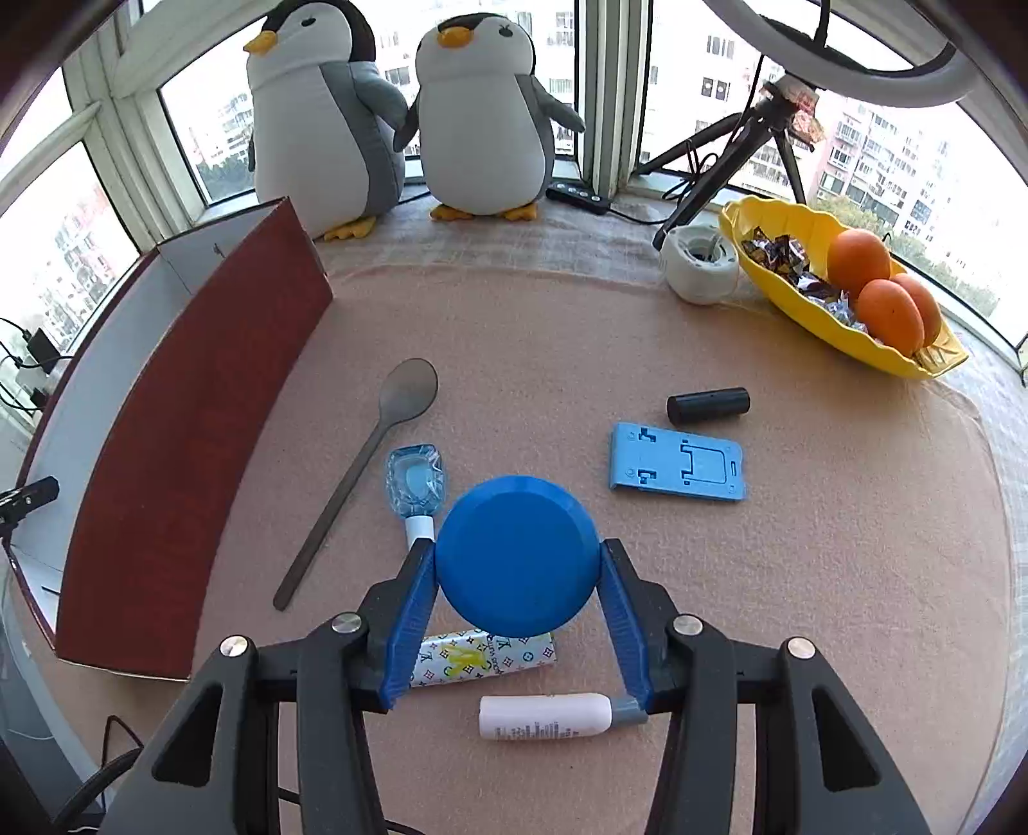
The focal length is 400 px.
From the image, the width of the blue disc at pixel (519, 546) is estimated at 4.7 centimeters.
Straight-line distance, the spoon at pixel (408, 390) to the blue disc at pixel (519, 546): 15.8 centimeters.
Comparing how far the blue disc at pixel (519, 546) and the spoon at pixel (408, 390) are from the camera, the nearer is the blue disc.
